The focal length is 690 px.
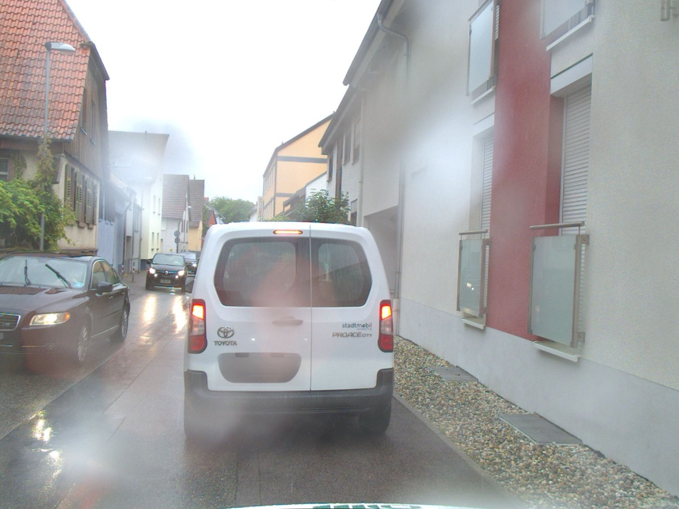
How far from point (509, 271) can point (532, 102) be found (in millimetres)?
1842

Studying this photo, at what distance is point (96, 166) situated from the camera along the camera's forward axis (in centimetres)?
2494

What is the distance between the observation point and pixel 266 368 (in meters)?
5.38

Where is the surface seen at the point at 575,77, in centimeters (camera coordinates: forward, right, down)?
(645, 222, -159)

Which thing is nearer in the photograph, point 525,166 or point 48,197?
point 525,166

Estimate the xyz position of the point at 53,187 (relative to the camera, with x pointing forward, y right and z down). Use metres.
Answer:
(17.44, -7.31, -1.63)

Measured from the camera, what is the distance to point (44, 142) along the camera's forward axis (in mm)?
17381

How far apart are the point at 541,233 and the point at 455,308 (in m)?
3.19

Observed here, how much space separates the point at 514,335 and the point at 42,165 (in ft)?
45.3

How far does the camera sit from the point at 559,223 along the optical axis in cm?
645

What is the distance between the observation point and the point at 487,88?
9.47m

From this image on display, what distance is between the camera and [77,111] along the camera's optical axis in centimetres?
1940

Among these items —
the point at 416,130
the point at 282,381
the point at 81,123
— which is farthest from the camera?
the point at 81,123

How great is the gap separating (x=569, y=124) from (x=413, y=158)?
6581 mm

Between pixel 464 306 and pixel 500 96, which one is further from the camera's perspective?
pixel 464 306

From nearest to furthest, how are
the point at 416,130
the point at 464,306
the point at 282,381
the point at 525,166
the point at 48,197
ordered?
the point at 282,381 → the point at 525,166 → the point at 464,306 → the point at 416,130 → the point at 48,197

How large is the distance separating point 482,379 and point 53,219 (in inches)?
514

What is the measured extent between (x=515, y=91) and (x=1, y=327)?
6.82m

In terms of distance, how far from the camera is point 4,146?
18.2 metres

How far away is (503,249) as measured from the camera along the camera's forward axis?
818cm

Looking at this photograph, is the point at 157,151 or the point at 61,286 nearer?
the point at 61,286

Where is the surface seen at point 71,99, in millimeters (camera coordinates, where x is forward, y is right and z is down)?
(19681, -7728, -4261)

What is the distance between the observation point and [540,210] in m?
7.16
